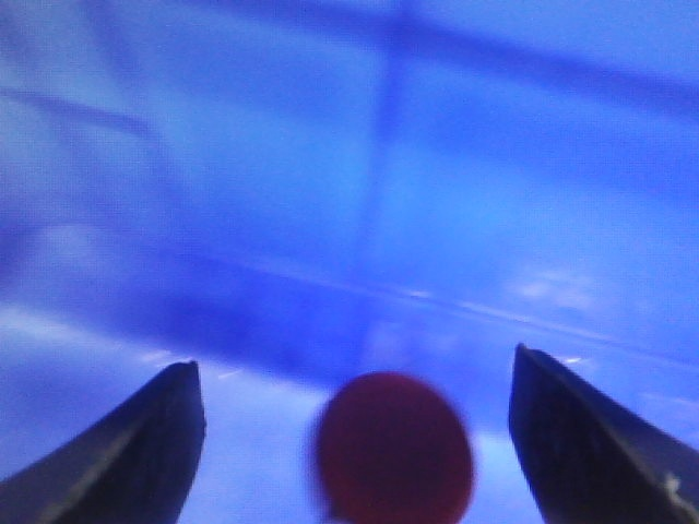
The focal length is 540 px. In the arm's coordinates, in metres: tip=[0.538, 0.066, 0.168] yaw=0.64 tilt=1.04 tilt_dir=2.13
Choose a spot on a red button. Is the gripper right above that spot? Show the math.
Red button: at (395, 448)
Going straight down, the gripper lands at: (353, 416)
Offset right in the picture ≈ 0.009 m
Offset up in the picture ≈ -0.006 m
Picture right, in the arm's axes = (cos(yaw), sin(yaw)) = (cos(0.64), sin(0.64)) = (0.802, 0.597)
Picture up, in the arm's axes = (-sin(yaw), cos(yaw)) = (-0.597, 0.802)
Move = offset right * picture right + offset up * picture up = 0.009 * (0.802, 0.597) + (-0.006) * (-0.597, 0.802) = (0.011, 0.001) m
Target = tip + move = (0.538, 0.066) + (0.011, 0.001) = (0.549, 0.067) m
Length of the move = sqrt(0.011^2 + 0.001^2) = 0.011 m
Lined up (within 0.02 m)? 0.011 < 0.02, so yes
